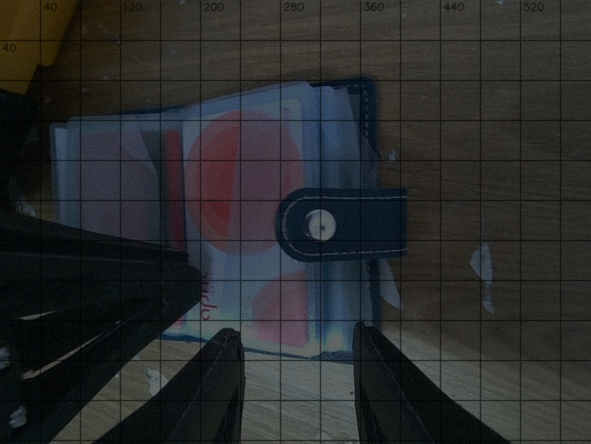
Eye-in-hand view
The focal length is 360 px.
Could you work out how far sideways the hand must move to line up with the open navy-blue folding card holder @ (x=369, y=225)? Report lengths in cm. 2.2 to the right
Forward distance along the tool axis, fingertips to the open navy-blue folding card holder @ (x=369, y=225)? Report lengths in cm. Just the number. 2.7
